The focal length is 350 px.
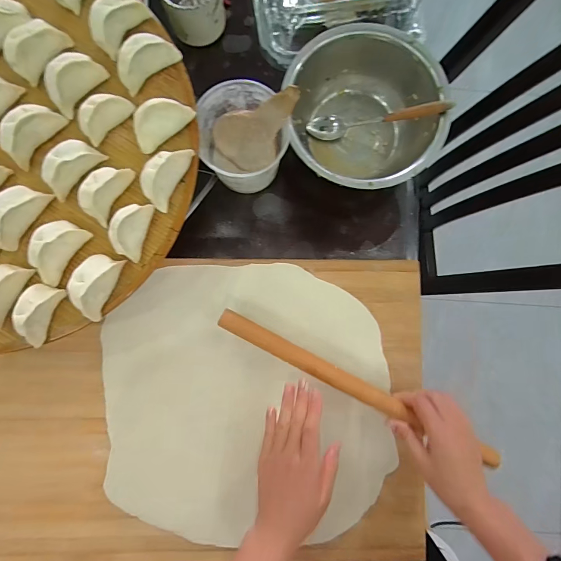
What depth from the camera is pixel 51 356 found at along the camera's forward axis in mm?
463

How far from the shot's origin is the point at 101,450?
0.480m

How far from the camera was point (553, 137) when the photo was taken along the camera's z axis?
45.2 centimetres

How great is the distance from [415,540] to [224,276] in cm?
45.0

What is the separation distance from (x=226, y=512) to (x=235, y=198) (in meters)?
0.431

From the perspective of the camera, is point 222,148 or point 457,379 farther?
point 457,379

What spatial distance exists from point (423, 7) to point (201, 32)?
0.638 metres

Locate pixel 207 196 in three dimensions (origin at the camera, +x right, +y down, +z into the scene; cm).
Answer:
(-10.6, -12.2, 50.1)

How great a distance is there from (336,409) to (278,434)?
120 millimetres

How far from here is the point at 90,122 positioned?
0.361 meters

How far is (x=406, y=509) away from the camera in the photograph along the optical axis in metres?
0.478

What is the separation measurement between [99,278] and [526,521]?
6.164ft

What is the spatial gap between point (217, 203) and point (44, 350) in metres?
0.307

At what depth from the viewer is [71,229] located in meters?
0.356

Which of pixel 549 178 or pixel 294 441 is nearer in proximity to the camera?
pixel 294 441

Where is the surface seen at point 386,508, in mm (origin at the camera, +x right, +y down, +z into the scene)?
(146, 314, 477)

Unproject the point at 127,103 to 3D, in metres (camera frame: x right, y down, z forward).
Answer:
(-0.166, -0.191, 0.375)

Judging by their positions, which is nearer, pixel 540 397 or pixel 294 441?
pixel 294 441

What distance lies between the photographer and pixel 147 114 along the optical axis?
0.364 meters

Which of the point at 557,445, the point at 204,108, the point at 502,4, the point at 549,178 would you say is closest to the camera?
the point at 204,108

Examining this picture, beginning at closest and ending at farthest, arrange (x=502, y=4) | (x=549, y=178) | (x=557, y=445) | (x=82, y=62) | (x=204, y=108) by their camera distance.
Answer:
(x=82, y=62) → (x=204, y=108) → (x=549, y=178) → (x=502, y=4) → (x=557, y=445)

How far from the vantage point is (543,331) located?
1.336 meters

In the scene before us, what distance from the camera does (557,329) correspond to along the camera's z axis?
4.379ft
